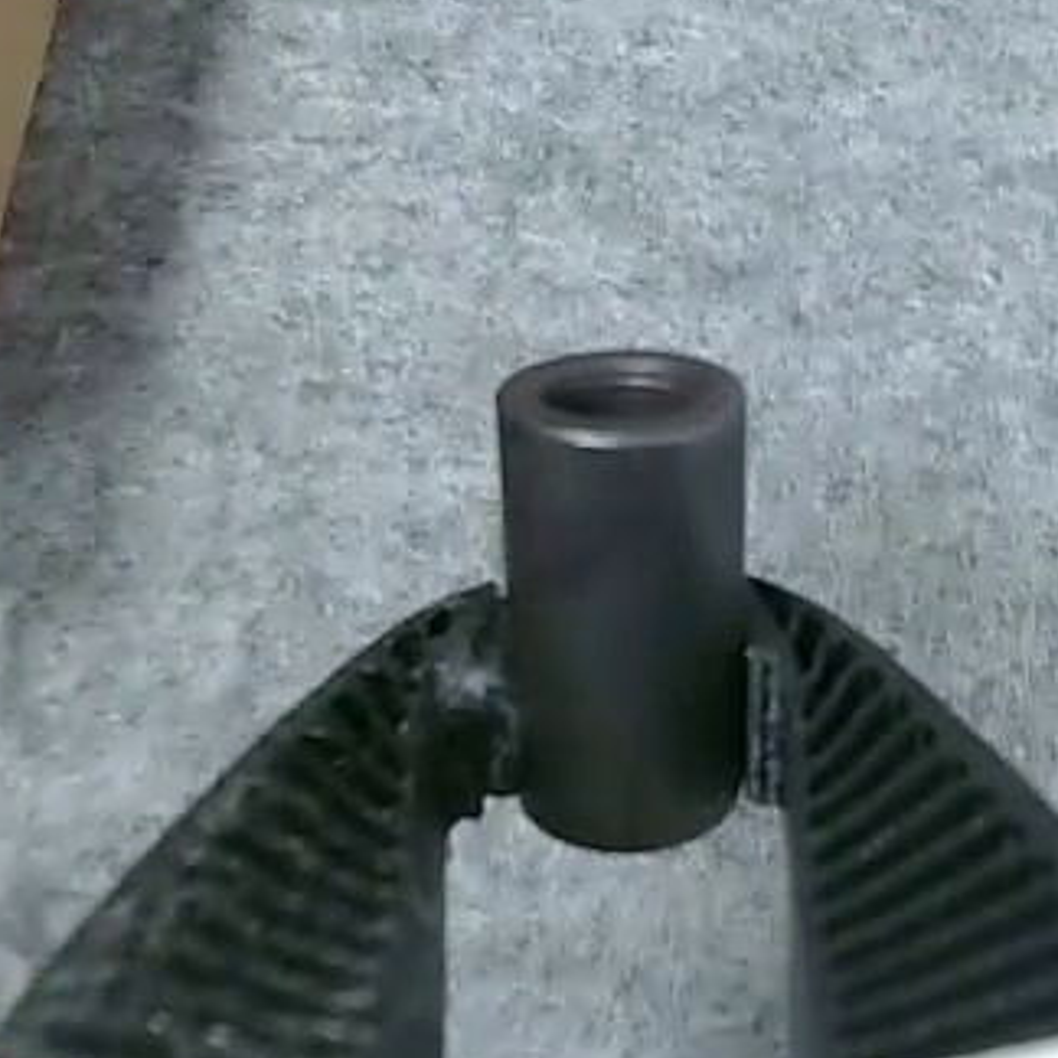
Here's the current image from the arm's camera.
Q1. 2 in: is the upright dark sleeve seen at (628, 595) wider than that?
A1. no

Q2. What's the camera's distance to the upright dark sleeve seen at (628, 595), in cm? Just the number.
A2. 11

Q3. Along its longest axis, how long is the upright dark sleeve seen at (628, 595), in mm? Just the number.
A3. 41

